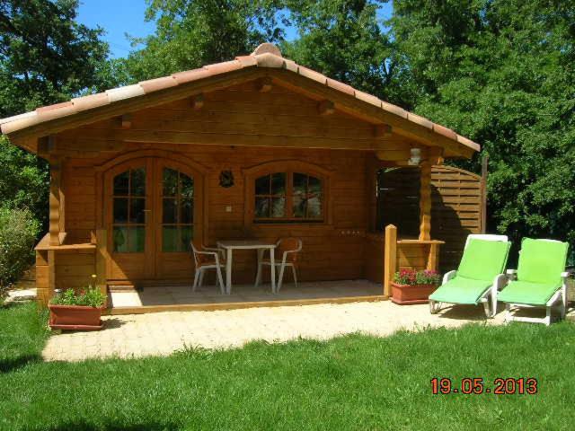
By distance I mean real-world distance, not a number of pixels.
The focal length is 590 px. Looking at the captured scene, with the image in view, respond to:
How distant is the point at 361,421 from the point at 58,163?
520 centimetres

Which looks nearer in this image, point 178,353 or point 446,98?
point 178,353

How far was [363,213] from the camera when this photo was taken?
35.6 feet

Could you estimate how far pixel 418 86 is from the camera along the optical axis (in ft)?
66.5

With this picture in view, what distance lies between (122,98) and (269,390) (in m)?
4.01

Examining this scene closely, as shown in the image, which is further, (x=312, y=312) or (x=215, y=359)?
(x=312, y=312)

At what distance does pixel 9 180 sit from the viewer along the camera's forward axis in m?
11.5

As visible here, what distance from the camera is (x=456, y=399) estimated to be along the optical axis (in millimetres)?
4504

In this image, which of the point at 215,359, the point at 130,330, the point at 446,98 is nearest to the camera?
the point at 215,359

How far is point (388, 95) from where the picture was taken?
70.5ft

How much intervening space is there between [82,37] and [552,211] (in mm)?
15597

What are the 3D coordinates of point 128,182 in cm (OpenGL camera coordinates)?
(-261, 54, -968)

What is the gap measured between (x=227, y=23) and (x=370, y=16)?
17.8 ft

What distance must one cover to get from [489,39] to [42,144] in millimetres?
13452

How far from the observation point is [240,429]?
3934 mm

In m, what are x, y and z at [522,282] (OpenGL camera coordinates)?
(3.23, -0.92, -8.11)

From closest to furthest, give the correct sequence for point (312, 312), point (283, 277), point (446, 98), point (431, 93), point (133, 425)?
1. point (133, 425)
2. point (312, 312)
3. point (283, 277)
4. point (446, 98)
5. point (431, 93)

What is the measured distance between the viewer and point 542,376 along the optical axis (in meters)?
5.00

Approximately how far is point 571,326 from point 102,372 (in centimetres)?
524

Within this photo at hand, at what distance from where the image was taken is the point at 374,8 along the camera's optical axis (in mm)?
21578

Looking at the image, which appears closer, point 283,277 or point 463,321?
point 463,321

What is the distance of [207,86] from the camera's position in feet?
24.3

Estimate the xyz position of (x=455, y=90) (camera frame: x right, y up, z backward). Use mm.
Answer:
(4110, 3074, -14484)
